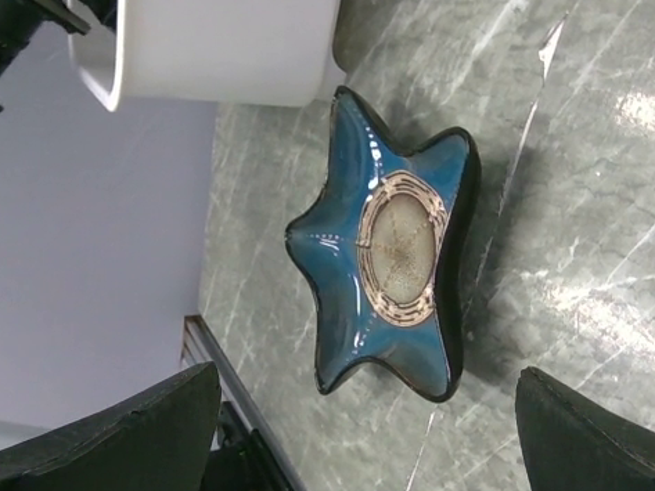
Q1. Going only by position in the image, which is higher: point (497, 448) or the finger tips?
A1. The finger tips.

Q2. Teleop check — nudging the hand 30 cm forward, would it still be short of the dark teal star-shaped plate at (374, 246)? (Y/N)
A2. N.

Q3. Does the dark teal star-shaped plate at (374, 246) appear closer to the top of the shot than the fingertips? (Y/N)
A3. Y.

